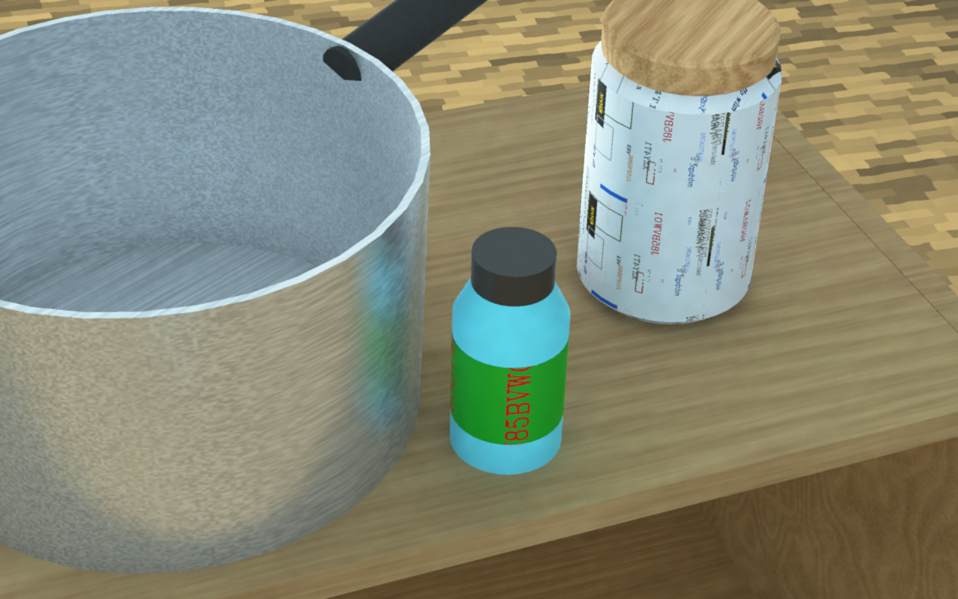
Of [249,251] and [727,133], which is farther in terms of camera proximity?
[249,251]

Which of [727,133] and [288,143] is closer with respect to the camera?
[727,133]

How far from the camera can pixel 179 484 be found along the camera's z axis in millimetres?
574

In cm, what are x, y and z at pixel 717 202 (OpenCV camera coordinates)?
(9.3, -3.8, 67.5)

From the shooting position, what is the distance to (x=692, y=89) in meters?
0.65

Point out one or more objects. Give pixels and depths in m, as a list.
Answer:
- jar (677, 155): 0.660 m

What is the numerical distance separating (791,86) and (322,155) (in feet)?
8.81

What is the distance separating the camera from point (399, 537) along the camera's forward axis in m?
0.62

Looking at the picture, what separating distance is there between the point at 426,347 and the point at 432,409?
38 mm

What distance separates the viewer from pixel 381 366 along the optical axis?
60.2 centimetres

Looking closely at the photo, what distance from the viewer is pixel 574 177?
80.3 cm

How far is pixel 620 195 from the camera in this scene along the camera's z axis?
2.236ft

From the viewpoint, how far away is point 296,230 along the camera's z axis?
731mm

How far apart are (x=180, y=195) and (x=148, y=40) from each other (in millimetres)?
74

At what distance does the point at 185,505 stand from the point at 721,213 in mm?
241

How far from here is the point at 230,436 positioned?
567mm

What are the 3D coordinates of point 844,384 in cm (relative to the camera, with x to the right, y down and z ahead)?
(14.6, 3.4, 68.9)

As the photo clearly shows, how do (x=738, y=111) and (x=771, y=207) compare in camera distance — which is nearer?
(x=738, y=111)
